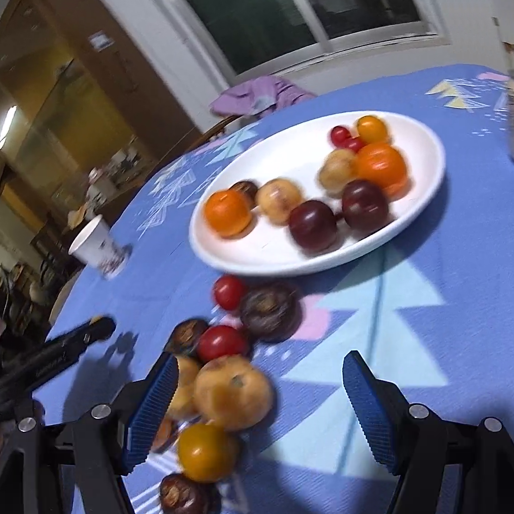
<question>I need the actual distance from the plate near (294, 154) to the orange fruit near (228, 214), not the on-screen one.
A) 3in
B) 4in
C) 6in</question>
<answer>C)</answer>
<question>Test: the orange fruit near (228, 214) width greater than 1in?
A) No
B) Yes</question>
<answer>B)</answer>
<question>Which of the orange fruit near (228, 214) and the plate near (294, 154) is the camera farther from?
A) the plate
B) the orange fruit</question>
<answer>A)</answer>
